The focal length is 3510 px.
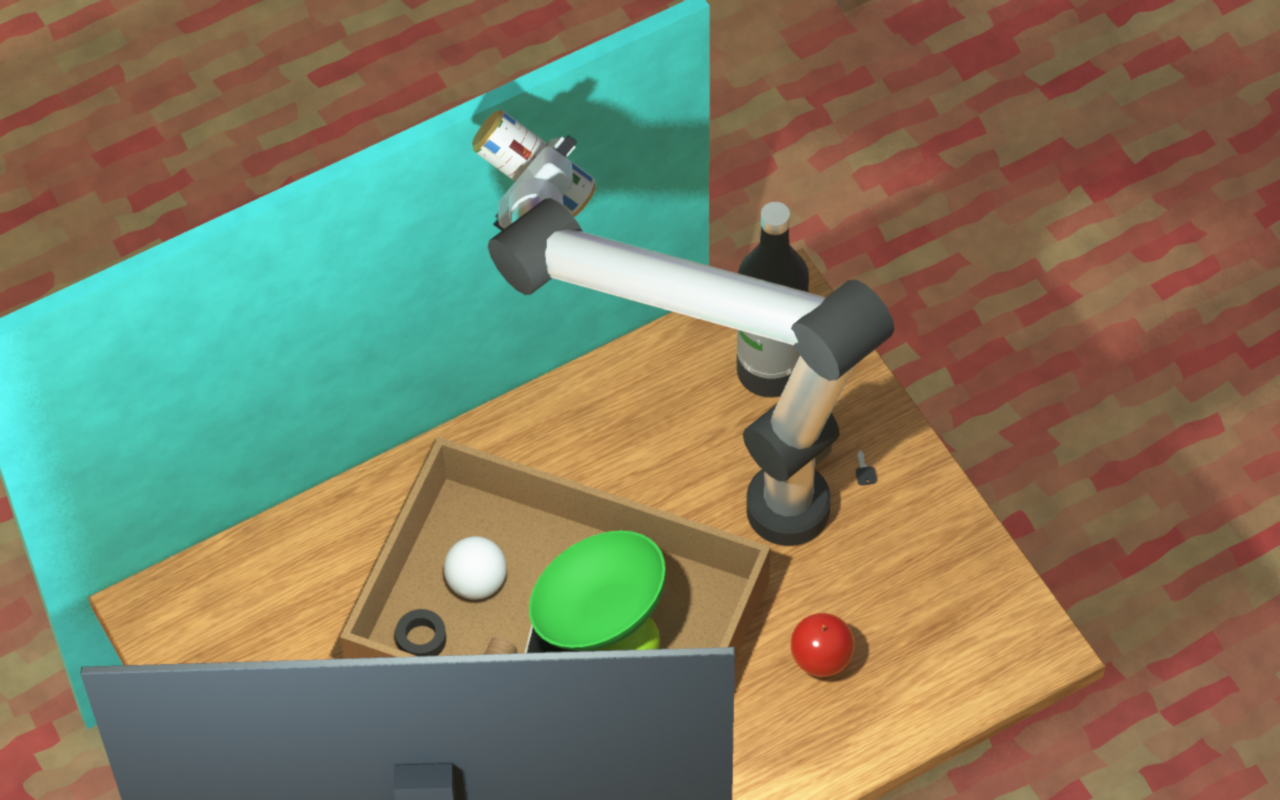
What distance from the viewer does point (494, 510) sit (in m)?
3.806

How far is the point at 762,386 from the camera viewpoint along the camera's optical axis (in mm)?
3863

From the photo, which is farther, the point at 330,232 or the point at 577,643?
the point at 330,232

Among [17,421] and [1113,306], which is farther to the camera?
[1113,306]

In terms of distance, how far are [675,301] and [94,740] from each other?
4.379ft

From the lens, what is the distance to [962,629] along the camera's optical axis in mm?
3724

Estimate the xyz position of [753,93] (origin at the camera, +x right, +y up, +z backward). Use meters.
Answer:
(0.161, 0.434, -4.972)

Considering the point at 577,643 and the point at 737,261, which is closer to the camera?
the point at 577,643

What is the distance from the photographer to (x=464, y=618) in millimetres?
3737

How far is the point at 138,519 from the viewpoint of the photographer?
13.577 feet

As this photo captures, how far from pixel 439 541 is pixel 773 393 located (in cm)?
40.6

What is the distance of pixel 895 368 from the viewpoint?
186.07 inches

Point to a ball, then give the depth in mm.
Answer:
(475, 568), 3698 mm

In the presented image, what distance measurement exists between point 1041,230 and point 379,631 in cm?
146.7

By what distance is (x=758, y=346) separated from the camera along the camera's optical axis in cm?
379.7

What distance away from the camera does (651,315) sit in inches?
173.09

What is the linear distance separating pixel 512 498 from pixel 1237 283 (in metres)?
1.394

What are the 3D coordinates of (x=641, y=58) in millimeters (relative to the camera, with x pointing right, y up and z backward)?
(2, 383, -3944)
